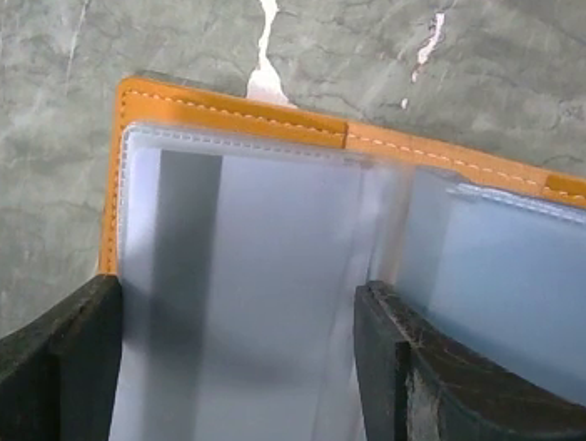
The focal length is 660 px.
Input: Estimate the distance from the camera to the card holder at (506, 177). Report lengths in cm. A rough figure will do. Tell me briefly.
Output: Close to 13 centimeters.
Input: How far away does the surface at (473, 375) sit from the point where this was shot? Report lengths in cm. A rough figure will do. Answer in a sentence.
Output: It's about 9 centimeters away.
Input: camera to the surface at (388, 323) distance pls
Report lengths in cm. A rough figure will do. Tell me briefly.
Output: Estimated at 11 centimeters.
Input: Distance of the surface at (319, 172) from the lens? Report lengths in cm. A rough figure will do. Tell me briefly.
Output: 14 centimeters from the camera.
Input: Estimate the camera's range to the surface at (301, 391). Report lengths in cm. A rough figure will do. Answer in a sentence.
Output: It's 16 centimeters away.
